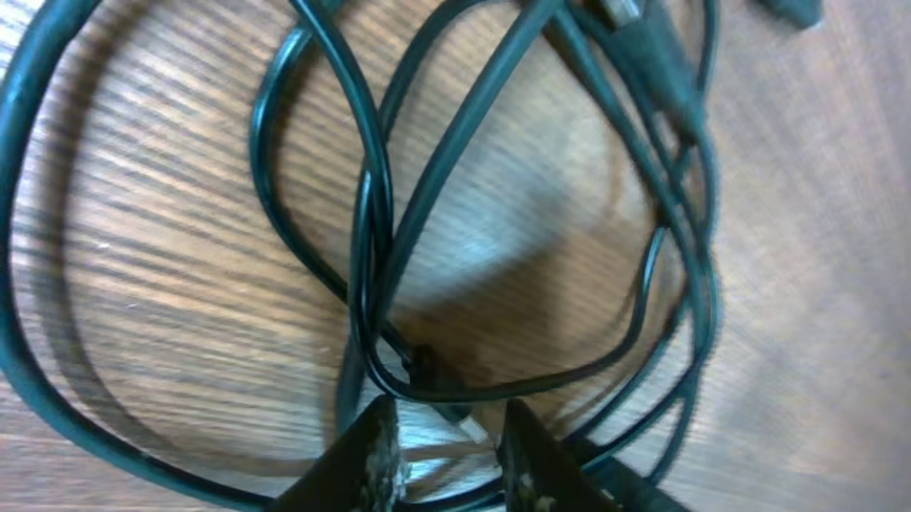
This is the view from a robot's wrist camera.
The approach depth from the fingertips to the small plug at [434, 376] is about 2.1 cm.
